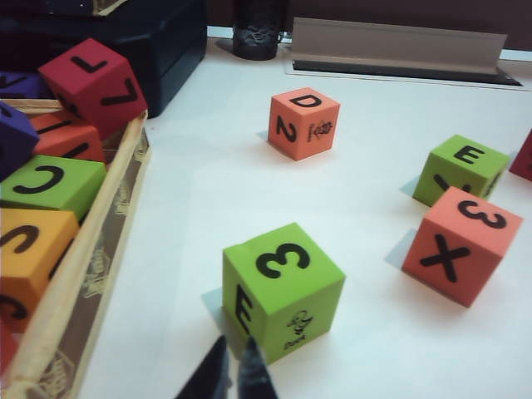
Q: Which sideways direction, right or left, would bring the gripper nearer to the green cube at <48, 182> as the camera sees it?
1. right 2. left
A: 2.
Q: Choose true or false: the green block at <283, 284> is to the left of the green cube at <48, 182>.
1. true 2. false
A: 2.
